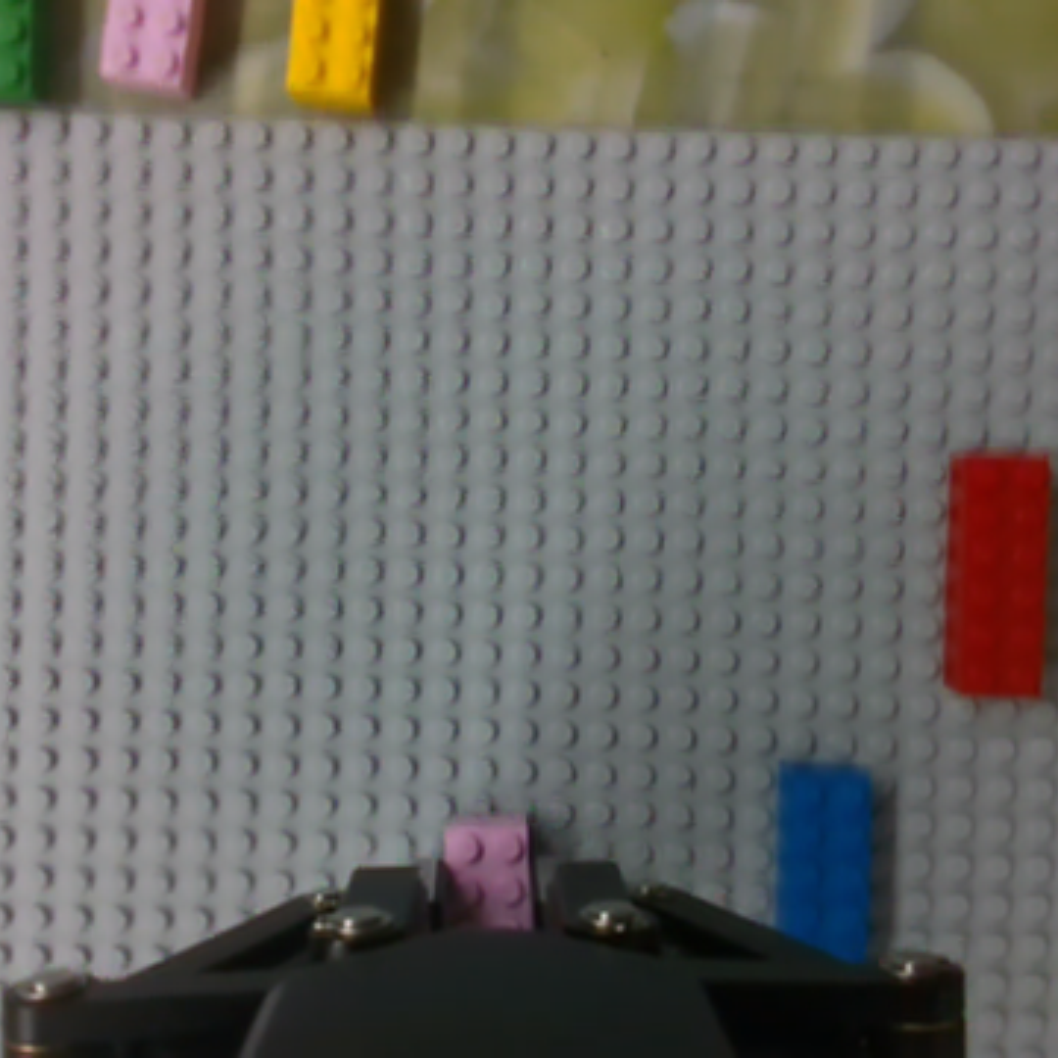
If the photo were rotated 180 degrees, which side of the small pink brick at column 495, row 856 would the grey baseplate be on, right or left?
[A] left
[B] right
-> B
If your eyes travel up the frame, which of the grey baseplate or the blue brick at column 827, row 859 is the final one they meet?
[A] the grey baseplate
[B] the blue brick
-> A
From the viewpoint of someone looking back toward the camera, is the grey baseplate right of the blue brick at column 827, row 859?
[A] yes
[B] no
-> A
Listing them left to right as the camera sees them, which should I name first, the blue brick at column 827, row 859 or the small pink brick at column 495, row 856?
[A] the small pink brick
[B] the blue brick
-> A
